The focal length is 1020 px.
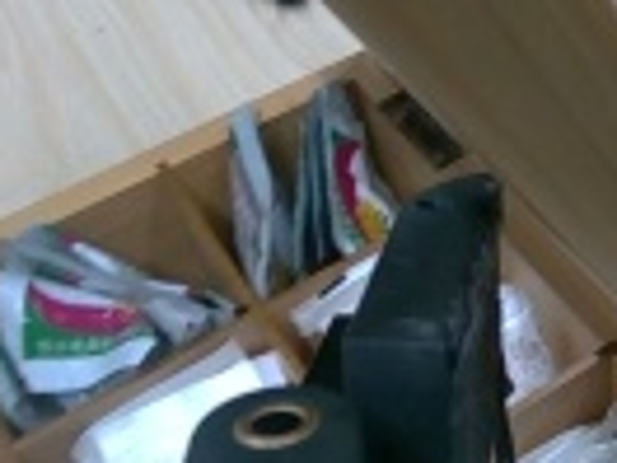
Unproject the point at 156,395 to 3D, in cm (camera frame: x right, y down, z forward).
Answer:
(-3.8, 4.3, 29.0)

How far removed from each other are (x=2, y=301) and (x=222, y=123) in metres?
0.08

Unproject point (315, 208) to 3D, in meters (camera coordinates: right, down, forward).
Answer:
(0.004, -0.007, 0.307)

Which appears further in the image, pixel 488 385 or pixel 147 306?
pixel 147 306

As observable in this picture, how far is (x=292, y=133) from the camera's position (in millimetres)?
344

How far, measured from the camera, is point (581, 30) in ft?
0.21

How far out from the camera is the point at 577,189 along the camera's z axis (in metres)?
0.07

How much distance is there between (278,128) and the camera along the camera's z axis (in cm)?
34.3

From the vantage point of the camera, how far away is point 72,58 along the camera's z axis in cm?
50.9

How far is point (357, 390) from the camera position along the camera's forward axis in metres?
0.07

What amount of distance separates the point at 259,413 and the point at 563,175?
0.03m

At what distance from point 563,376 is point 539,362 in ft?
0.09

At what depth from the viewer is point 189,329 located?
0.30 m

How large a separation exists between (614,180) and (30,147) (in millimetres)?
423

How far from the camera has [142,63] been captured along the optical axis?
0.50m

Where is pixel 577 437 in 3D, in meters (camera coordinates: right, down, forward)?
(0.070, 0.054, 0.261)

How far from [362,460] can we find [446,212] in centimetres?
3.1

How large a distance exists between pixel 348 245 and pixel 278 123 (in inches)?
2.40

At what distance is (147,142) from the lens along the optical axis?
46.2 cm
